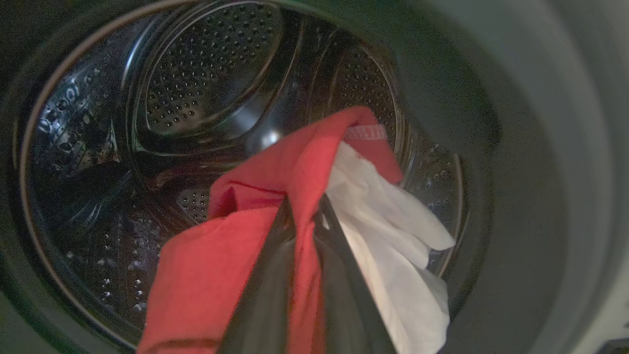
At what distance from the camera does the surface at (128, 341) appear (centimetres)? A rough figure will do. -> 21 centimetres
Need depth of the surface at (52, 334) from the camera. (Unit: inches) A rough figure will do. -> 6 inches
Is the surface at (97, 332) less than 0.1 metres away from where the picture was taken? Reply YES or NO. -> NO
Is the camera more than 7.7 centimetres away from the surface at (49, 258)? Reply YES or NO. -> YES
